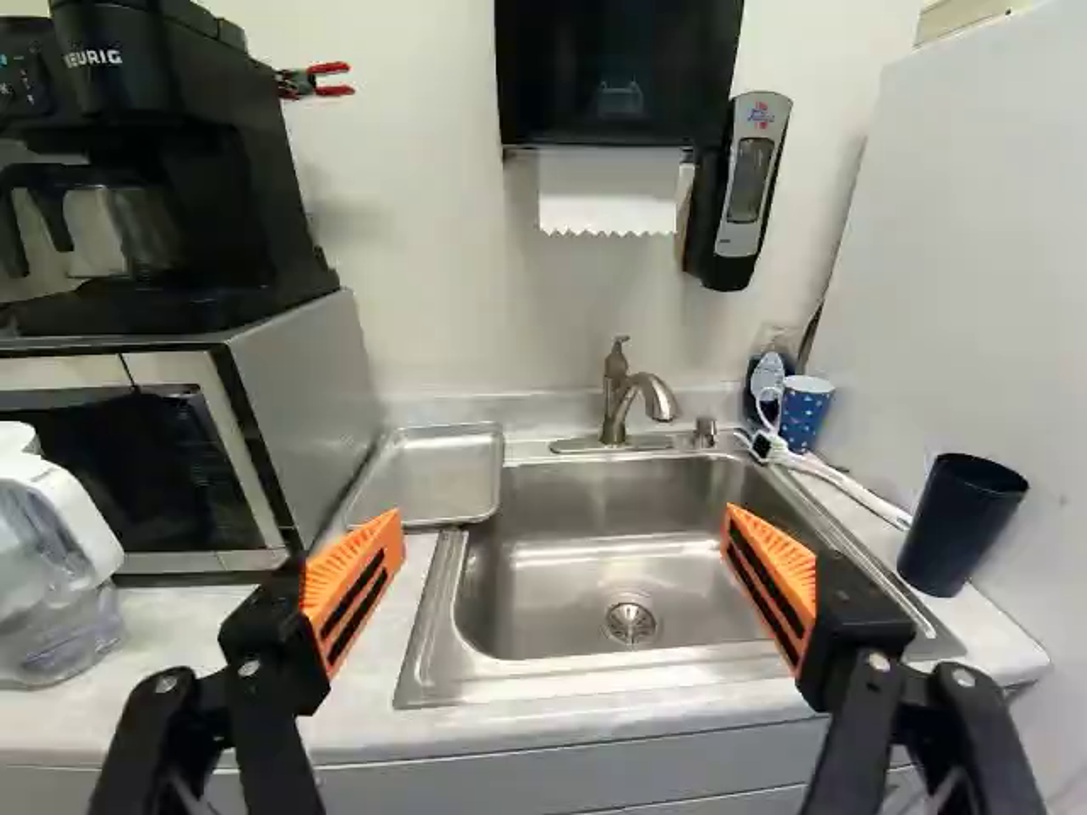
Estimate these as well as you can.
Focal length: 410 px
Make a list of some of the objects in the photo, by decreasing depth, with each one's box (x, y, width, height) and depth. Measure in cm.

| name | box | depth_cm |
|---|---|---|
| stainless steel sink | [394, 443, 562, 263] | 81.5 |
| soap dispenser | [603, 334, 27, 82] | 77.3 |
| metal tray | [343, 423, 161, 105] | 76.0 |
| blue polka dot cup | [756, 375, 78, 78] | 75.9 |
| metal faucet | [600, 334, 79, 113] | 75.0 |
| red clamp | [277, 61, 78, 39] | 54.5 |
| black paper towel dispenser | [494, 0, 248, 146] | 48.0 |
| black cup | [897, 453, 132, 145] | 44.8 |
| silver microwave | [0, 290, 380, 284] | 44.3 |
| black coffee maker | [0, 0, 338, 336] | 37.5 |

